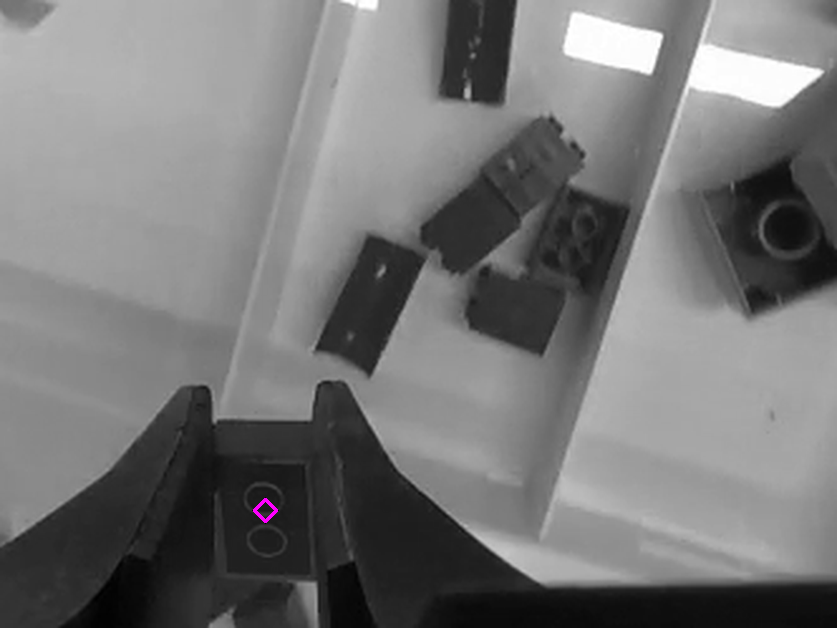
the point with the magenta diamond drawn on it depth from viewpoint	14 centimeters.
